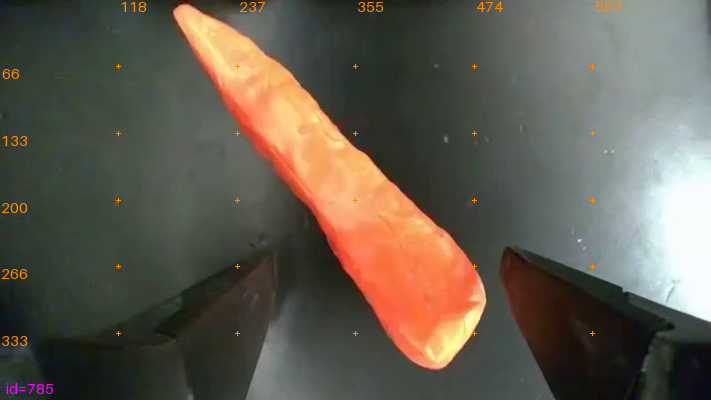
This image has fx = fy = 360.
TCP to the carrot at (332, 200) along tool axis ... 1 cm.
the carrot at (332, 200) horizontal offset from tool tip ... Left 2 cm.
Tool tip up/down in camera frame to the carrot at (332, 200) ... Up.
